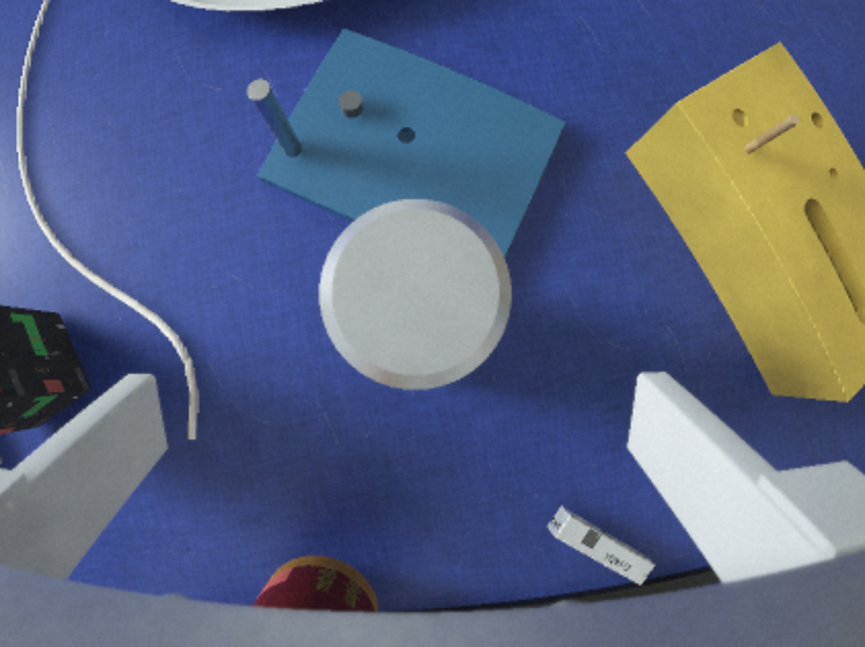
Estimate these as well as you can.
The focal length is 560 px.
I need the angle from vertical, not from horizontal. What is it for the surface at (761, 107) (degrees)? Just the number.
90
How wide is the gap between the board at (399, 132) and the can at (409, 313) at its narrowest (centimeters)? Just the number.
0.6
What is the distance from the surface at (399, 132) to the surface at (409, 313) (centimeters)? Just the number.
16.3
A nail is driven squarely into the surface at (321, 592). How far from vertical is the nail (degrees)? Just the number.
90
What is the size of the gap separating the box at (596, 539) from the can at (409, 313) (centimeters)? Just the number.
9.6
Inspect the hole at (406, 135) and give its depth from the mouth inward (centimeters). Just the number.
0.5
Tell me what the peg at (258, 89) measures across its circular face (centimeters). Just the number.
1.0
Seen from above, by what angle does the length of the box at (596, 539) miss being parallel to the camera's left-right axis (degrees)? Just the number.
33
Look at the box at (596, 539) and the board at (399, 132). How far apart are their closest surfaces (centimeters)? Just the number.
12.1
